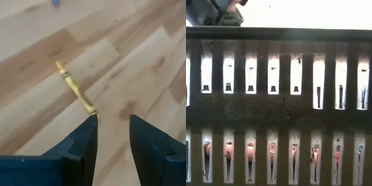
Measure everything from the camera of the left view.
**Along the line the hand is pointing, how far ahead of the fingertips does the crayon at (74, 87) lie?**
roughly 10.9 centimeters

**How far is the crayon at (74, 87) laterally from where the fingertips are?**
4.4 centimeters left

